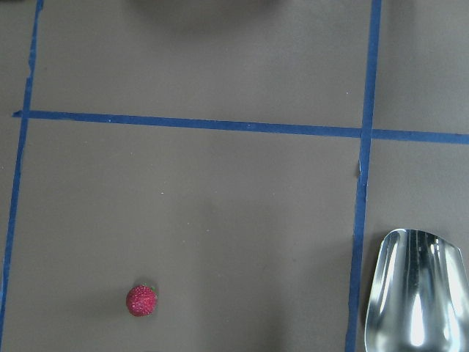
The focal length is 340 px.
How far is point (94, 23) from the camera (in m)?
0.408
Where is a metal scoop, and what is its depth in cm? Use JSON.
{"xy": [418, 313], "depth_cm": 31.8}
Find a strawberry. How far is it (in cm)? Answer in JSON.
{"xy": [142, 298], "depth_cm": 35.3}
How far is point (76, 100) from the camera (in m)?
0.405
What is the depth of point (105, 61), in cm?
40.2
